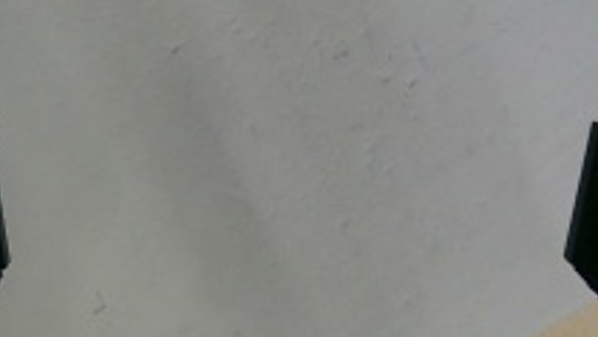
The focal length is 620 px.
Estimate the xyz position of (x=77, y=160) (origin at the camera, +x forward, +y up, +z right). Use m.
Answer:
(0.211, 0.003, -0.078)

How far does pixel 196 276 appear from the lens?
229mm

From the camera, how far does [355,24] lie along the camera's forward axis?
229 millimetres

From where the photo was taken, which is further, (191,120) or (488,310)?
(488,310)

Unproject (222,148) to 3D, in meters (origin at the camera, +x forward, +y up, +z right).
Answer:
(0.224, 0.007, -0.028)

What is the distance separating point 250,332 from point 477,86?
12.9cm

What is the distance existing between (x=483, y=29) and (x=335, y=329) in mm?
129

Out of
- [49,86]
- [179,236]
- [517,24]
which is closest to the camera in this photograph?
[49,86]

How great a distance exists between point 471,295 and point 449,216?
3.5cm

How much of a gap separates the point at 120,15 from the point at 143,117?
0.119 feet

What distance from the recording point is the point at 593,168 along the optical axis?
102 mm

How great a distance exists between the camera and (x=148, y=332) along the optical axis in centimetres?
22.8

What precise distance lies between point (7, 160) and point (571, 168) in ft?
0.715

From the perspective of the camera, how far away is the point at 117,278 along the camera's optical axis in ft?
0.726

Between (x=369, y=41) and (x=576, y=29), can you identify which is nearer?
(x=369, y=41)

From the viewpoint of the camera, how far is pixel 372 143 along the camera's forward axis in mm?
239

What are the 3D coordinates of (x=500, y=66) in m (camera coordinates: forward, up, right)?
(0.247, 0.040, 0.076)

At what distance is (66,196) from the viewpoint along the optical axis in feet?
0.694

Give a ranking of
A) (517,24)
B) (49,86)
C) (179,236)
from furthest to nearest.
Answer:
1. (517,24)
2. (179,236)
3. (49,86)

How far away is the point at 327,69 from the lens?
0.229 meters

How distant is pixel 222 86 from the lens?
0.220 m

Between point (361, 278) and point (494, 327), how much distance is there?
0.062 metres

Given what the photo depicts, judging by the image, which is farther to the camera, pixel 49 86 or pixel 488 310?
pixel 488 310
